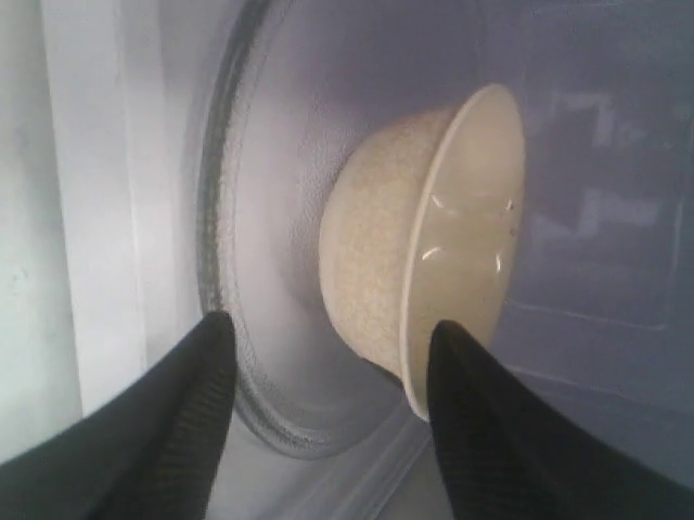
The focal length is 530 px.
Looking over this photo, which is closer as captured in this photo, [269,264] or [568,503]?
[568,503]

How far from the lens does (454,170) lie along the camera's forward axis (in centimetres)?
23.1

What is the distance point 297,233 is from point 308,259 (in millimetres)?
15

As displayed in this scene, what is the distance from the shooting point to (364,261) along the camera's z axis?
16.9 cm

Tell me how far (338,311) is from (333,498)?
122 millimetres

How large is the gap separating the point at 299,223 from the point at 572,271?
0.253 m

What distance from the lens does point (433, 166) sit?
0.528ft

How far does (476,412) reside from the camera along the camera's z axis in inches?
3.57

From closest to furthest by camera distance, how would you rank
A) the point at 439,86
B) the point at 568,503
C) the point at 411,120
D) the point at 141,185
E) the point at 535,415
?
the point at 568,503 → the point at 535,415 → the point at 141,185 → the point at 411,120 → the point at 439,86

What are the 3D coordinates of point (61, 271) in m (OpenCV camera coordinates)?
(-0.092, 0.011, 0.174)

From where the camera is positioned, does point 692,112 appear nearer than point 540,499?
No

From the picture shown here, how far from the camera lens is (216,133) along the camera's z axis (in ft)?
0.533

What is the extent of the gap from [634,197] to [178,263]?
314 mm

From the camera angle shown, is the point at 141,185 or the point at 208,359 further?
the point at 141,185

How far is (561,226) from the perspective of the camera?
38.5 cm

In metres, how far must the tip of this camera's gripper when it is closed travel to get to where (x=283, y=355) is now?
0.095

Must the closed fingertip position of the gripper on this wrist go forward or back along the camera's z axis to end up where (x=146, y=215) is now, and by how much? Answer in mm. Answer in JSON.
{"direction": "forward", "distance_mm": 27}

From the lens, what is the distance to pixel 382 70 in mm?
243

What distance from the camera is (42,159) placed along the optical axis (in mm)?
162

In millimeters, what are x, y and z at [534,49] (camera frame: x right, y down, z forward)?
(130, -130, 373)

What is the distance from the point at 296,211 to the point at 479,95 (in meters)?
0.078

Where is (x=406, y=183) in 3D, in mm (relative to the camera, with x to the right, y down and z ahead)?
(18, -17, 164)

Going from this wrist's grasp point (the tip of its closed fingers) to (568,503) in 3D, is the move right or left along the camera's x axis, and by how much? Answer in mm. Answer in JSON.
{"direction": "right", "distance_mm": 27}

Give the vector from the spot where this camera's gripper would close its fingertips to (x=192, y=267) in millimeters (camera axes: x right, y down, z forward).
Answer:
(-46, -23, 42)

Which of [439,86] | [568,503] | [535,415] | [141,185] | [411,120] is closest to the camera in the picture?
[568,503]

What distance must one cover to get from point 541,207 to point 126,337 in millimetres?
316

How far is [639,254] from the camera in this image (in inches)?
14.13
